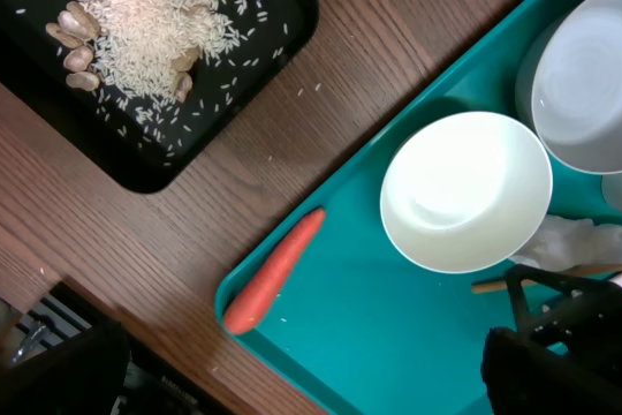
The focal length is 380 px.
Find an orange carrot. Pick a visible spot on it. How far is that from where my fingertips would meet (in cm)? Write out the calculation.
Where the fingertips would meet: at (303, 341), depth ≈ 9.5 cm
Orange carrot: at (248, 310), depth ≈ 31.6 cm
Ahead = object depth - fingertip depth = 31.6 - 9.5 = 22.1 cm
Right of the fingertips ≈ -4.9 cm
Down from the fingertips ≈ 5.2 cm
Distance = √(ahead² + right² + down²) = √(22.1² + (-4.9)² + 5.2²) = 23.2 cm
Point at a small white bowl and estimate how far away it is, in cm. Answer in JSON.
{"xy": [464, 197], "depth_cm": 30.3}
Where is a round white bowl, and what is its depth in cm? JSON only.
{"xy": [600, 102], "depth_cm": 27.9}
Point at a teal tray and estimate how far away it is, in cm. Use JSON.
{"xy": [370, 333], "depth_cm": 35.9}
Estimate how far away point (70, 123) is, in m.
0.27
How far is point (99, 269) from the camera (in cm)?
33.7
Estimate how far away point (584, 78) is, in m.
0.27
